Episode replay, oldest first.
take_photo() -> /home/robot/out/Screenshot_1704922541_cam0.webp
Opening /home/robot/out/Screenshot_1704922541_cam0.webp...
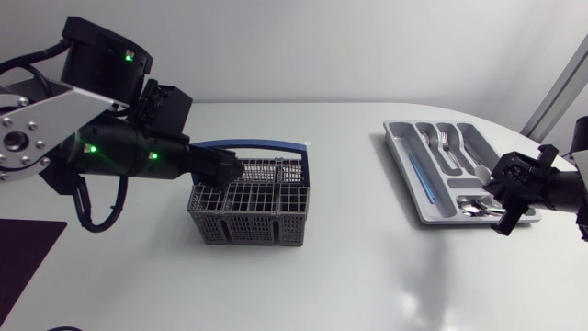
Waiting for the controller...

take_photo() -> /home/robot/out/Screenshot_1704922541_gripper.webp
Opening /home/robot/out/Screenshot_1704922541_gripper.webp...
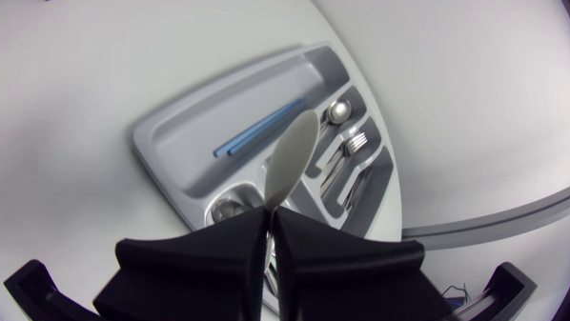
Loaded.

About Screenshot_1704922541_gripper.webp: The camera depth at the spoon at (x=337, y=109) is 37 cm.
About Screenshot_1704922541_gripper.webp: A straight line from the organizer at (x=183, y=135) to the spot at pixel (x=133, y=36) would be 14 cm long.
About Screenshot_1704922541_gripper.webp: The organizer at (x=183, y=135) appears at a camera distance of 20 cm.
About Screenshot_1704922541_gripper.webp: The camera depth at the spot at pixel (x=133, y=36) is 18 cm.
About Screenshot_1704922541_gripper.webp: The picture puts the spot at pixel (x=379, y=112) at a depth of 57 cm.
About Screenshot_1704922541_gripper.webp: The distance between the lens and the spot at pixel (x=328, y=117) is 37 cm.
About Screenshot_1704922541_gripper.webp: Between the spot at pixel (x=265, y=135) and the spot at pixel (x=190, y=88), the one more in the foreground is the spot at pixel (x=190, y=88).
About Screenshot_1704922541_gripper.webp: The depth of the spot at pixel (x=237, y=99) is 26 cm.
